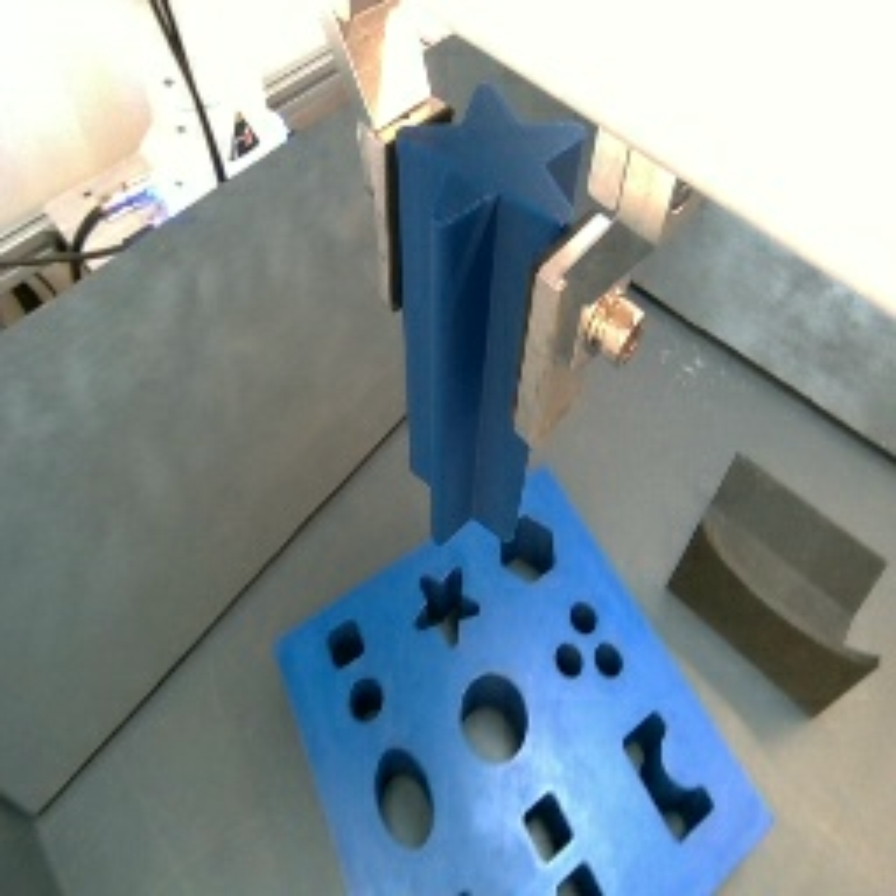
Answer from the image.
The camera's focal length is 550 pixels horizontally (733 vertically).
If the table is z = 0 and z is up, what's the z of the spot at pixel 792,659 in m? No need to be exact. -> 0.03
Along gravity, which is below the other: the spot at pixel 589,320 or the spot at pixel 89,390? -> spot at pixel 89,390
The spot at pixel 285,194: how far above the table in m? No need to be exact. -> 0.14
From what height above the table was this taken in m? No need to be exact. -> 0.40
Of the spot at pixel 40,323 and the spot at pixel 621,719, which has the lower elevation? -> spot at pixel 621,719
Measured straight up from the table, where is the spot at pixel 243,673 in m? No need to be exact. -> 0.00
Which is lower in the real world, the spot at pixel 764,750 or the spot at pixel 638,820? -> spot at pixel 764,750
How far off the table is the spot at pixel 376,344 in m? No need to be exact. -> 0.05
